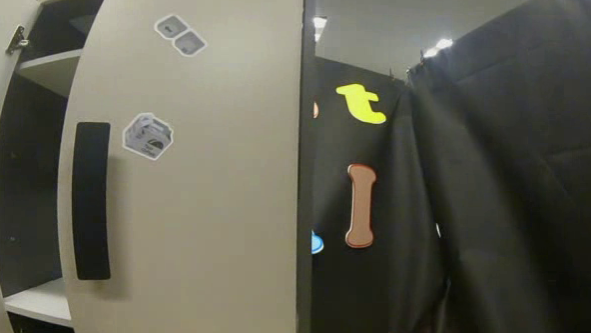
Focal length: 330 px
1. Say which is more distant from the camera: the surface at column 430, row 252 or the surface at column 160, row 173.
The surface at column 430, row 252.
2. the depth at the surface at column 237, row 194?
32.6 cm.
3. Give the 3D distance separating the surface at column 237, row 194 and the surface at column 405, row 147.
110.0 cm.
